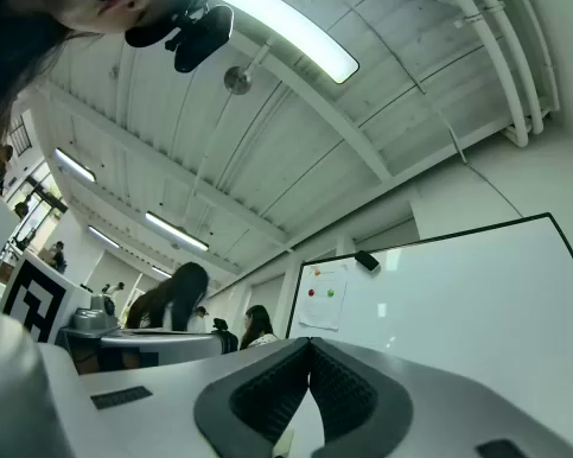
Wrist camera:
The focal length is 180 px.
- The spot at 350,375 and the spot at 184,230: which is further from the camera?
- The spot at 184,230.
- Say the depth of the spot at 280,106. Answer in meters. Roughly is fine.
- 1.4 metres.
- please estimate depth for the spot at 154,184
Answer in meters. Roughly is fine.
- 2.5 metres.
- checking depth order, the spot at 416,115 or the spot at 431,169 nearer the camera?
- The spot at 416,115.
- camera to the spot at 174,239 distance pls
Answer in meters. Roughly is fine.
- 3.1 metres.
